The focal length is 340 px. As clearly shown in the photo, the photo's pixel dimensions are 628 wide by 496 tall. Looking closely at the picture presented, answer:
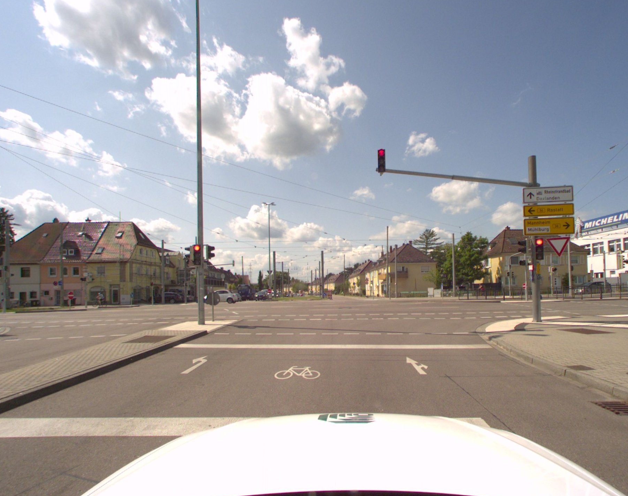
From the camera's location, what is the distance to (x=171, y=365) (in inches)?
260

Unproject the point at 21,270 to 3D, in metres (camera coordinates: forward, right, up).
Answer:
(51.68, -41.17, -3.51)

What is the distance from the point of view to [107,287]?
166ft

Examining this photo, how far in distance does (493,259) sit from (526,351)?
4765 cm

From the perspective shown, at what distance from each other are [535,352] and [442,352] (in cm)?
193

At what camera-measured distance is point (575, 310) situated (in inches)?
635

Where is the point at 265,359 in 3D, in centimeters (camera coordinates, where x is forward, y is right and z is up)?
(698, -98, -232)

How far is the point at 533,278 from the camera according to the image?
46.1 metres

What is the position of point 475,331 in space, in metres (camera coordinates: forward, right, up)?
(10.53, 5.33, -2.71)

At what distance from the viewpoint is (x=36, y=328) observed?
15639 mm

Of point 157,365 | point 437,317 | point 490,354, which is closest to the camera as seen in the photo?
point 157,365

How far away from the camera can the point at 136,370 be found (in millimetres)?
6403

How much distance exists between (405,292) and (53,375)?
165 feet

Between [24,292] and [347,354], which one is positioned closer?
[347,354]

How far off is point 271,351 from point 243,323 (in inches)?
240

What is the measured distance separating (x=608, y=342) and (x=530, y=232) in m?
5.87

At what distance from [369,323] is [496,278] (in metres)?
42.8

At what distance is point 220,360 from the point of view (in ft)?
22.8

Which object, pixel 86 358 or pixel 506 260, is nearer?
pixel 86 358

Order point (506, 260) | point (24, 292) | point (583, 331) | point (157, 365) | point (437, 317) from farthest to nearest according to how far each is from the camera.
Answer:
1. point (24, 292)
2. point (506, 260)
3. point (437, 317)
4. point (583, 331)
5. point (157, 365)

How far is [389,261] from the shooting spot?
65.0 metres

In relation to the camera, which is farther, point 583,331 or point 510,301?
point 510,301

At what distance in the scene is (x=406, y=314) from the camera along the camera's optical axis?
52.3ft
